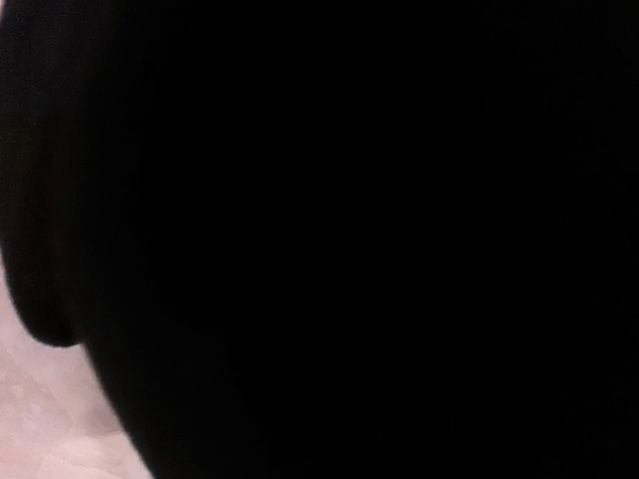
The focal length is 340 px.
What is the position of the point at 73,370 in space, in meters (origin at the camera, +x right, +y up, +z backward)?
(-0.070, -0.038, -0.077)

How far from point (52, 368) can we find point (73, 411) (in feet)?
0.057

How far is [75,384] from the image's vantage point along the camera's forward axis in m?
0.079

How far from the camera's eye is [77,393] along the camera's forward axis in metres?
0.080

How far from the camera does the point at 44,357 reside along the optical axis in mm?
74

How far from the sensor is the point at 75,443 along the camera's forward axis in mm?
83

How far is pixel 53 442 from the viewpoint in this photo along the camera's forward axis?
0.262 feet

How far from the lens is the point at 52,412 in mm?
78

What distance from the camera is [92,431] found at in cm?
8.4

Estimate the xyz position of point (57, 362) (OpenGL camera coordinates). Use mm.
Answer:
(-74, -36, -75)

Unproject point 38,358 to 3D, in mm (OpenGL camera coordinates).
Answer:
(-80, -35, -73)

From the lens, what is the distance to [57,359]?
2.95 inches

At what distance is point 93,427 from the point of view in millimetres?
84

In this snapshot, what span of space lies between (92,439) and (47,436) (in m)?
0.018

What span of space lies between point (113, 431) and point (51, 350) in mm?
34

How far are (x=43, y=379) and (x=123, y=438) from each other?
32 millimetres
